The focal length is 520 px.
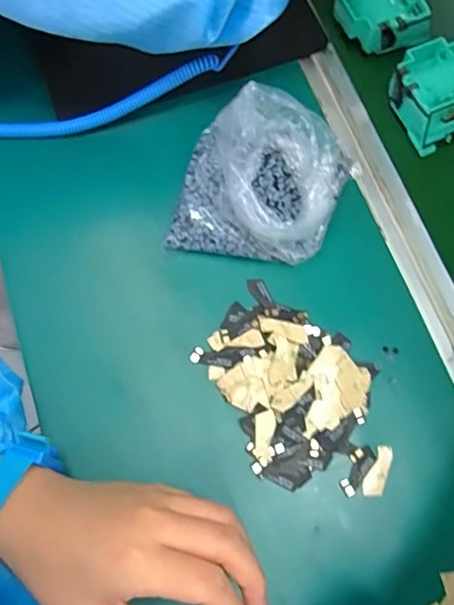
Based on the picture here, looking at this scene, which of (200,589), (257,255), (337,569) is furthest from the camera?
(257,255)

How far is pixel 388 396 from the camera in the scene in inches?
15.34

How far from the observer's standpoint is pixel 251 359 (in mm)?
385

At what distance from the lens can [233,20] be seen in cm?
36.4

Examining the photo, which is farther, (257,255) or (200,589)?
(257,255)

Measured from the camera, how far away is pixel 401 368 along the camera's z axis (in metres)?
0.397

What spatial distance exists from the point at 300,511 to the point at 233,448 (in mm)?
63

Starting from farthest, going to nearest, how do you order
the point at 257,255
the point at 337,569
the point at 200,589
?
the point at 257,255, the point at 337,569, the point at 200,589

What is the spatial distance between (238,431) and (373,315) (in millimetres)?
139

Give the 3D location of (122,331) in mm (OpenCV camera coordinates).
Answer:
(-82, 23, 401)

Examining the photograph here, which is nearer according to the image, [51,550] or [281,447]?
[51,550]

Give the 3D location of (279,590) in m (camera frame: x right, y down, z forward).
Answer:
(0.035, 0.196, 0.351)

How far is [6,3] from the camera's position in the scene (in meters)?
0.329

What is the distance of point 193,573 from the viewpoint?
0.264 metres

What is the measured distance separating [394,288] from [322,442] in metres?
0.137

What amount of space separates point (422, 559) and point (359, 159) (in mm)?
313

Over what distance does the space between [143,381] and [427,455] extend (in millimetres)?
214

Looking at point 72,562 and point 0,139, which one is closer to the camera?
point 72,562

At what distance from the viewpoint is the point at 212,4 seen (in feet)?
1.118

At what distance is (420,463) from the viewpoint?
37.8cm

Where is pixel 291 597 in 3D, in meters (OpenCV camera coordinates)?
(0.043, 0.202, 0.352)

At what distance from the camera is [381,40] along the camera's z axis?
18.59 inches

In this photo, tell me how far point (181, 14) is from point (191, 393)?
10.22 inches
